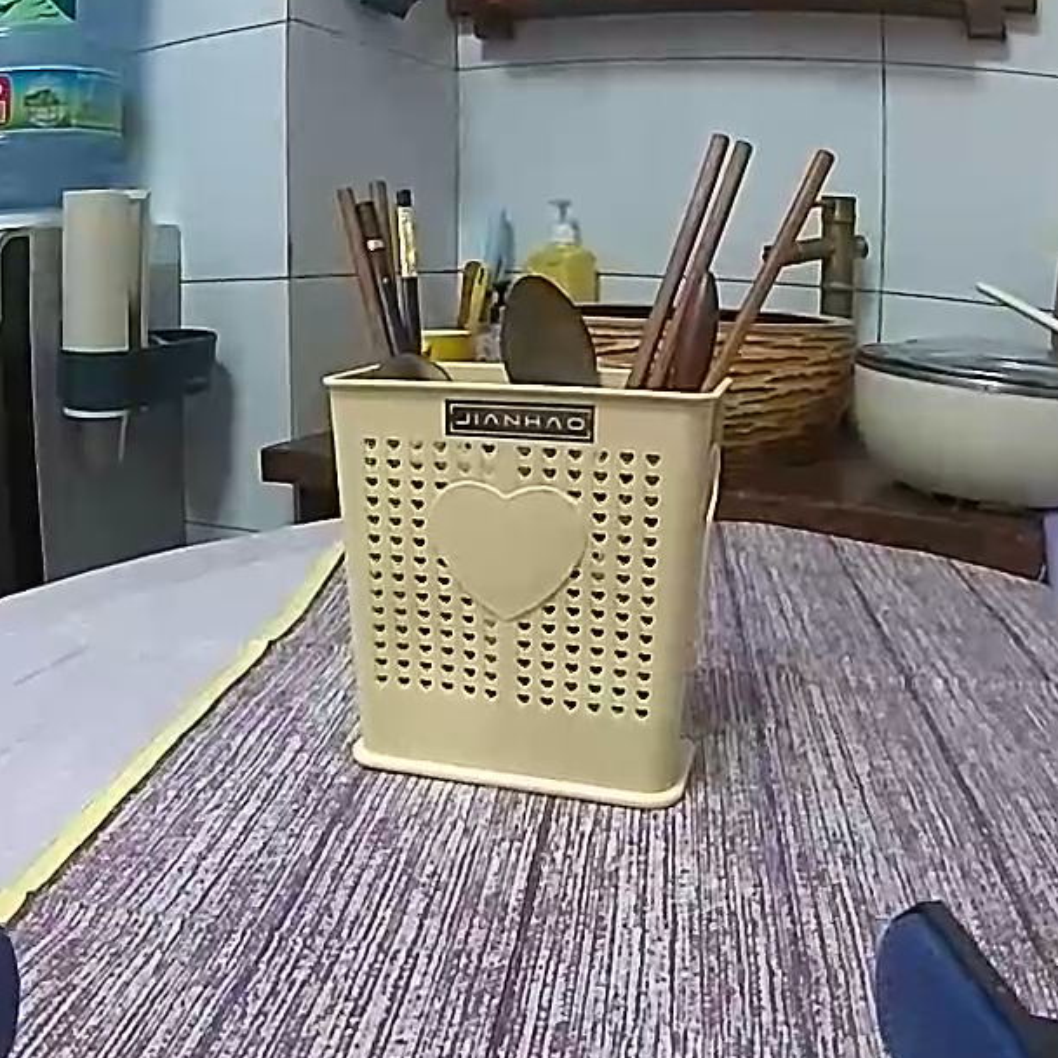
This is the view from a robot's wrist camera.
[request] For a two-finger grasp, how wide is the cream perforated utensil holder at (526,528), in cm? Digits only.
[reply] 13.2
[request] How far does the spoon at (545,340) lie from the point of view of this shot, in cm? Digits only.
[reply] 41.0
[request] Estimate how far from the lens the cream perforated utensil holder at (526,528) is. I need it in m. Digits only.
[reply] 0.373
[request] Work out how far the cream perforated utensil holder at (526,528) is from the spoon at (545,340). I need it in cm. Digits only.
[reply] 8.5
